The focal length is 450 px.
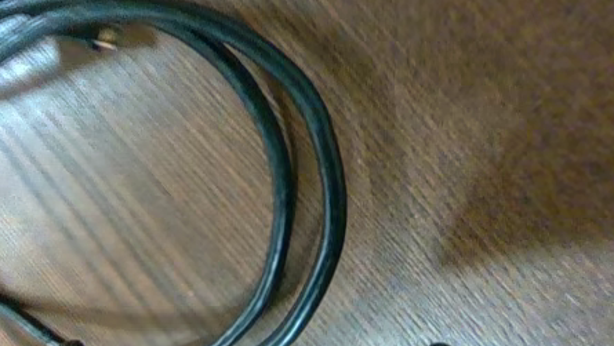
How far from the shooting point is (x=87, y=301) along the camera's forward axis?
0.156 m

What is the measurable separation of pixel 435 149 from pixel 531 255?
33 millimetres

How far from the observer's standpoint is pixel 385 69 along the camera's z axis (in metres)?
0.107

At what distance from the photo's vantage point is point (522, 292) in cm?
11.0

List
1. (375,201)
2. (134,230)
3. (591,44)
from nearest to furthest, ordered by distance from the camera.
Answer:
(591,44) → (375,201) → (134,230)

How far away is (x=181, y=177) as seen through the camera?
0.429 feet

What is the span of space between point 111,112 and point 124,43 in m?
0.021

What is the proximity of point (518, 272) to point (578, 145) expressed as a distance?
3.1 cm

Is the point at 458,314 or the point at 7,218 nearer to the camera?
the point at 458,314

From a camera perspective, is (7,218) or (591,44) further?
(7,218)

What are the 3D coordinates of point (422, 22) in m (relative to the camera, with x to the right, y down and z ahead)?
(0.025, -0.033, 0.103)

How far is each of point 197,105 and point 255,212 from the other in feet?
0.112

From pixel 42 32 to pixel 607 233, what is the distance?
0.151 metres

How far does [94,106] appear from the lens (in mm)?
134

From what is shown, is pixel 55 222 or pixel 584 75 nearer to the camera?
pixel 584 75

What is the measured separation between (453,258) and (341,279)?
29 mm

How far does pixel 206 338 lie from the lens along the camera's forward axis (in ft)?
0.468

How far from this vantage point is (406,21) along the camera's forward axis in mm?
104

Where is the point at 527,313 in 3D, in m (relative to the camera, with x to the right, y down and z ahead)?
(0.052, 0.034, 0.111)

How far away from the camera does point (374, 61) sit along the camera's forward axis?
108 mm

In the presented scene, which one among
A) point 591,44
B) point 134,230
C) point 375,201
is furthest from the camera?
point 134,230

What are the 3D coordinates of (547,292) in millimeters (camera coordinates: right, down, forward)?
(55, 28, 108)

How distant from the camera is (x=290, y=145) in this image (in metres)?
0.118
